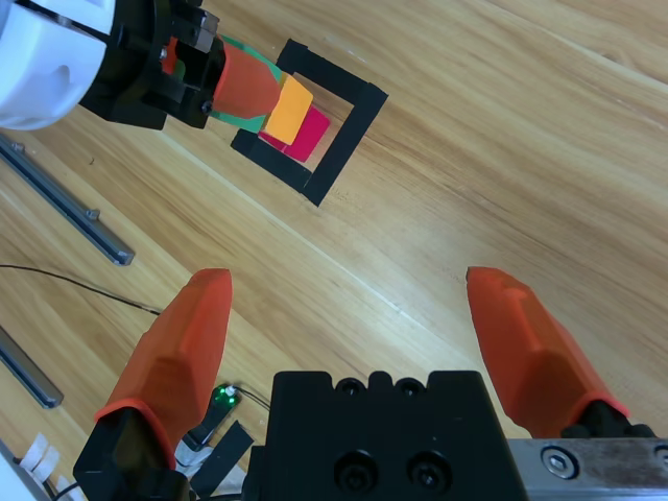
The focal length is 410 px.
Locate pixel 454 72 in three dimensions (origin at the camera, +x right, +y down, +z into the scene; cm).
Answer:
(8.8, -13.6, 29.6)

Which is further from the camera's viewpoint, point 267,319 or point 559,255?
point 267,319

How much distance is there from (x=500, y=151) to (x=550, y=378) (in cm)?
22.6

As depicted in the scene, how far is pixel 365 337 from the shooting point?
1.067ft

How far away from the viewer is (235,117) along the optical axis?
219 millimetres

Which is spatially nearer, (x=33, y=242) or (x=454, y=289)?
(x=454, y=289)

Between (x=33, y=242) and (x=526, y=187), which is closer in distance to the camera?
(x=526, y=187)

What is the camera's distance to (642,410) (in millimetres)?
263

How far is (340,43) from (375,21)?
3.1 centimetres

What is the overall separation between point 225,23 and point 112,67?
0.25 metres

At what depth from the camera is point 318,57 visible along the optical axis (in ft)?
1.09

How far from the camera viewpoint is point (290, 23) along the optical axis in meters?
0.34

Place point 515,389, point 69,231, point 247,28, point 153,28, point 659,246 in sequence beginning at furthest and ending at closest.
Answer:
point 69,231 > point 247,28 > point 659,246 > point 153,28 > point 515,389

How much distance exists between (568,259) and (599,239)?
23 millimetres

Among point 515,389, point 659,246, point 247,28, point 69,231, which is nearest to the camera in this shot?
point 515,389

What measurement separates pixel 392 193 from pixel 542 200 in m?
0.10

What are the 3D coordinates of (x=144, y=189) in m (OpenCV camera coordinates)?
(-0.184, -0.068, 0.397)

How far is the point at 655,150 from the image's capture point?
0.26m

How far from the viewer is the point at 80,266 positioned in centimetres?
42.9

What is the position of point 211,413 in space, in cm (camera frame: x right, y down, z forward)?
(-10.9, 13.8, 36.2)

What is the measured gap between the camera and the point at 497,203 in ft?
0.95

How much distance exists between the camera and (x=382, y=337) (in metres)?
0.32

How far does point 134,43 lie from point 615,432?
0.18m
